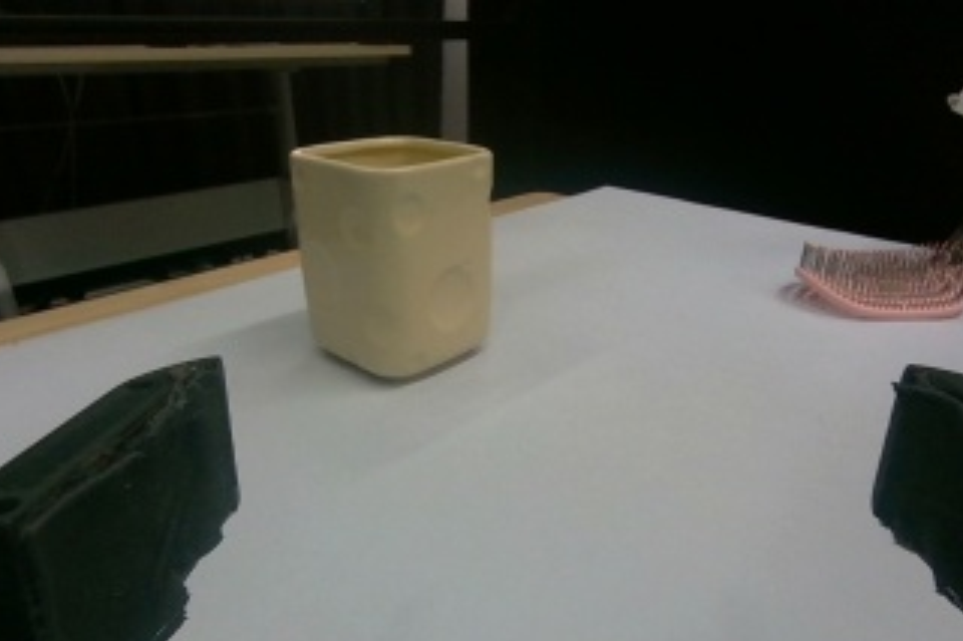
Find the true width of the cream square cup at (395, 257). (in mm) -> It's about 96mm across.
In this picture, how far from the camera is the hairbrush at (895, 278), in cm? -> It's roughly 44.9cm from the lens.
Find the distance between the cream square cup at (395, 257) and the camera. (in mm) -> I'd estimate 304mm.
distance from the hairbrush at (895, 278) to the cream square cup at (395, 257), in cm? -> I'd say 35.5cm.
